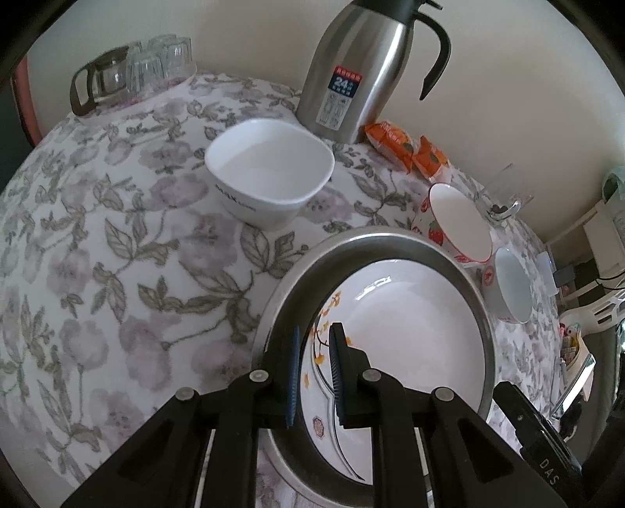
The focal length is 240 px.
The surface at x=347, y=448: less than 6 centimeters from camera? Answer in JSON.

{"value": false}

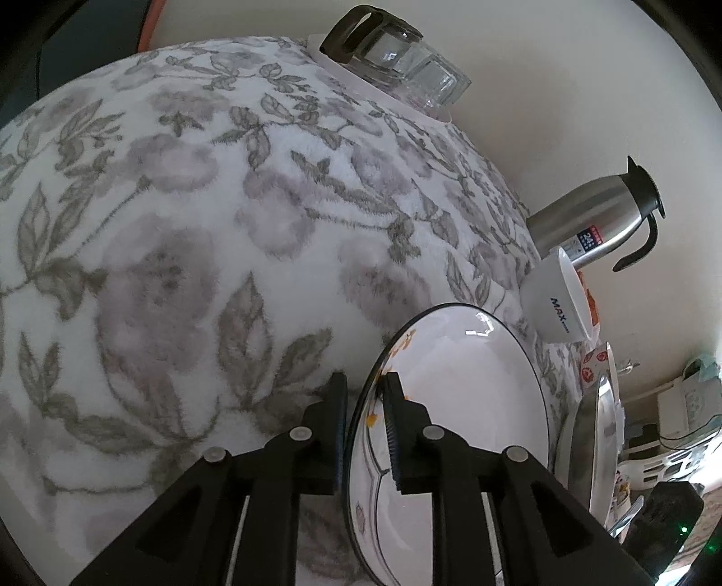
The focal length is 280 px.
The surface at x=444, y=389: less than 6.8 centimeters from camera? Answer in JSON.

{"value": false}

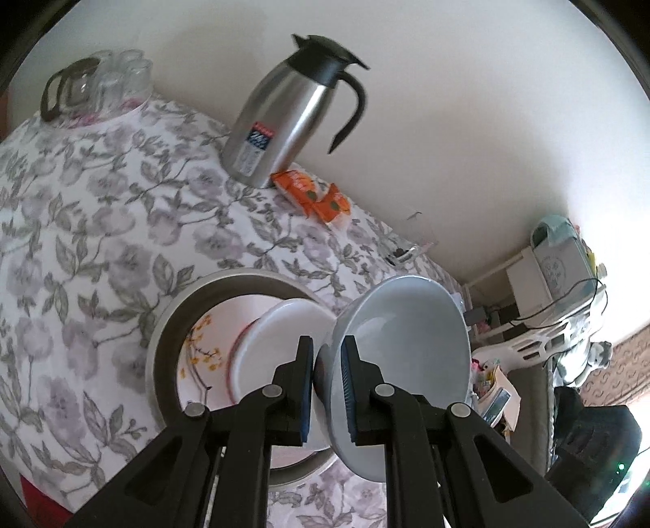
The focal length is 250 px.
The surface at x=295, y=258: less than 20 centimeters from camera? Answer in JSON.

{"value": false}

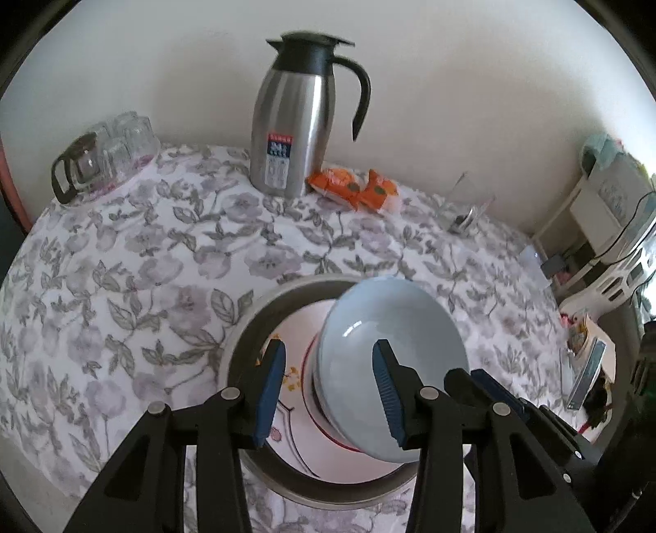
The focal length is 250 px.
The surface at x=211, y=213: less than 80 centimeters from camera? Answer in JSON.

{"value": true}

